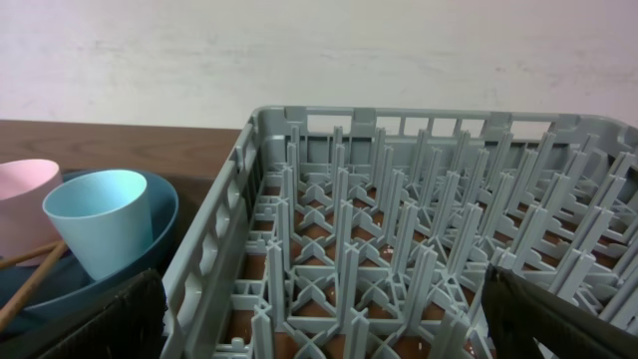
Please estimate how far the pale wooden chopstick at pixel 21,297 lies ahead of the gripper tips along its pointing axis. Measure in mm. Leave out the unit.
92

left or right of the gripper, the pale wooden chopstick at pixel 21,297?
left

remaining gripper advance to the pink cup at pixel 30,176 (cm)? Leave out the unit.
21.1

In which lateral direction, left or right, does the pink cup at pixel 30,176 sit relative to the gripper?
left

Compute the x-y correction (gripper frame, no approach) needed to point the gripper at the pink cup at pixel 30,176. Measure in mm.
280 to the left, 57 down

